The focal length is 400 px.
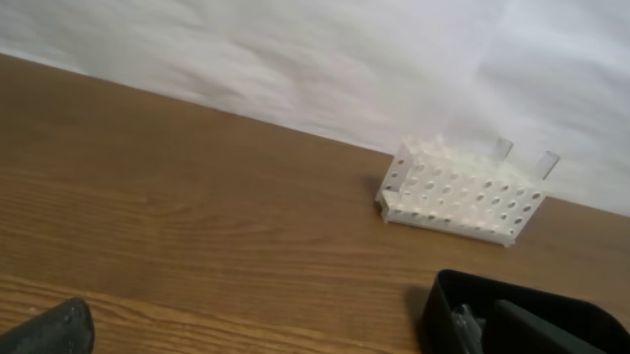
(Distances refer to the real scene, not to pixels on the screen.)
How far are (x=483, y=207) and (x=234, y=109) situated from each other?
0.379 m

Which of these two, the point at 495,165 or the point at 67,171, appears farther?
the point at 495,165

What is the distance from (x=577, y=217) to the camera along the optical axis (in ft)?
2.282

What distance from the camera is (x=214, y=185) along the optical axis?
1.463 ft

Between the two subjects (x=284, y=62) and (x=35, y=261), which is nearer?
(x=35, y=261)

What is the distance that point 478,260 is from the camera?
1.594 feet

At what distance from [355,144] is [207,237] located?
35.8 cm

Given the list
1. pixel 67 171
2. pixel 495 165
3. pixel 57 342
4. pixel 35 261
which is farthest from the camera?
pixel 495 165

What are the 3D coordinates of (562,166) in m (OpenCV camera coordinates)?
(0.420, -0.018, 0.713)

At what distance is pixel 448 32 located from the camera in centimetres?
58.5

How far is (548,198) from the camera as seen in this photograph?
28.75 inches

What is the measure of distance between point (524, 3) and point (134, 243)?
584 mm

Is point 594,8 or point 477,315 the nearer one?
point 477,315

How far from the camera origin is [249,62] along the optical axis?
1.927 feet

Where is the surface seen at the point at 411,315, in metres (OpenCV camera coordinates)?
(0.087, 0.125, 0.370)

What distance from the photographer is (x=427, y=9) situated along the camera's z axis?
22.31 inches

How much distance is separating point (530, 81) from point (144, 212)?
0.581 metres

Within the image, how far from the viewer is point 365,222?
478 millimetres

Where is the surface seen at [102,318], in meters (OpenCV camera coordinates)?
(-0.147, 0.098, 0.265)

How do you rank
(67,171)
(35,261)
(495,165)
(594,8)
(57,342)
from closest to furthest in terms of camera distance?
(57,342) < (35,261) < (67,171) < (495,165) < (594,8)

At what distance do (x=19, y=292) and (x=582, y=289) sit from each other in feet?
1.909

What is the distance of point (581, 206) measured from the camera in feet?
2.446

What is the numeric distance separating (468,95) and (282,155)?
0.307 m
